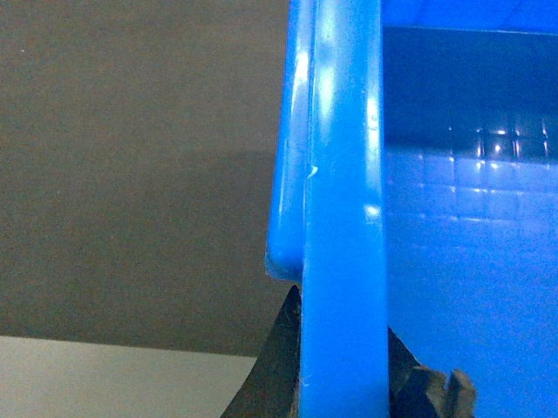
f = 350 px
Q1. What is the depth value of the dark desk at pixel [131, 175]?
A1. 0.348 m

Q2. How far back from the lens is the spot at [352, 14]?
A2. 0.082 m

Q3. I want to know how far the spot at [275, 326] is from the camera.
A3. 0.073 m

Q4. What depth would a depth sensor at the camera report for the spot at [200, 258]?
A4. 0.310 m

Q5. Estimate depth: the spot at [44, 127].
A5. 0.376 m

